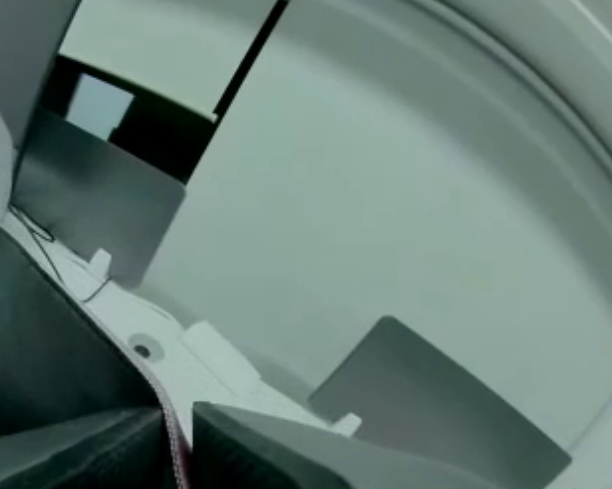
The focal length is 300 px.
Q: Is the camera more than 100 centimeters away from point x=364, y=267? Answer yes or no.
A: No
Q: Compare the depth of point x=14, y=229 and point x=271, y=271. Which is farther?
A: Point x=271, y=271
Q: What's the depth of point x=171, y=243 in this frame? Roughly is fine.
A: About 77 centimeters
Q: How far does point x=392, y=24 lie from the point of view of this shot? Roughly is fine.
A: About 75 centimeters
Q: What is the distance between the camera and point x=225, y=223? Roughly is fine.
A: About 78 centimeters
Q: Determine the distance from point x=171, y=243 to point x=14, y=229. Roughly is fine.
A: About 42 centimeters
